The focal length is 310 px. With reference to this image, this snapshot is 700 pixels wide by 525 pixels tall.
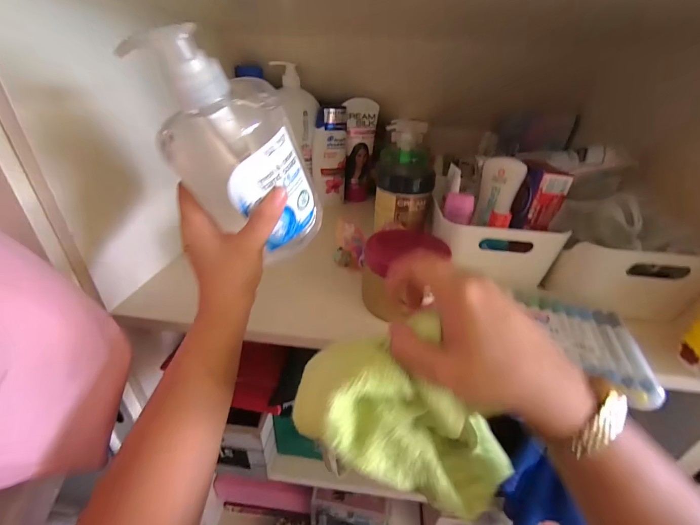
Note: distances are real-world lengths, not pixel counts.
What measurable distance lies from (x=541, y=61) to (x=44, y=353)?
850 millimetres

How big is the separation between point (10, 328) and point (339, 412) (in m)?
0.23

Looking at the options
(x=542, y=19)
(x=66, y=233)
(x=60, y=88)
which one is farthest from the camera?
(x=542, y=19)

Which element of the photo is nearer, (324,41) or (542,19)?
(542,19)

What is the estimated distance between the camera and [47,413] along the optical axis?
0.743 feet

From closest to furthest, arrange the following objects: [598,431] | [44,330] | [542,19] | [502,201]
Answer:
[598,431]
[44,330]
[502,201]
[542,19]

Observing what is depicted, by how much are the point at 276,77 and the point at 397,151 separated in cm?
28.5

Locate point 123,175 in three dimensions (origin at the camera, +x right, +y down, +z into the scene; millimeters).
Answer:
(-266, -103, 360)

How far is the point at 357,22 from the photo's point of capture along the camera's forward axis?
2.217 feet

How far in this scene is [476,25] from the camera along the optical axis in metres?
0.62

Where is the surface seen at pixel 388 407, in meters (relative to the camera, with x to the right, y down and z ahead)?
(0.025, 0.095, 0.200)

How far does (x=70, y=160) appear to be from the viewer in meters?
0.31

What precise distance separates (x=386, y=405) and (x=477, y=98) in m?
0.75

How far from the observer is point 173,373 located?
244 mm

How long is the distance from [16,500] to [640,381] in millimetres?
592

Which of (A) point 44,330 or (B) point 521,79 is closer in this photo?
(A) point 44,330

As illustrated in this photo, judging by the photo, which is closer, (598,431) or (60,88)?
(598,431)

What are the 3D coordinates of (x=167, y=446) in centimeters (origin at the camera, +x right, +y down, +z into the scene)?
(-14.0, 14.0, 23.3)

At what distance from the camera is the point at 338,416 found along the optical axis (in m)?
0.19

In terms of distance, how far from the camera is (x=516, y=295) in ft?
1.31

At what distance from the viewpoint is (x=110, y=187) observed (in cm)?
34.9

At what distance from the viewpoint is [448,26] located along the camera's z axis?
646mm

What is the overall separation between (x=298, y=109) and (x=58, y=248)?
46.0cm
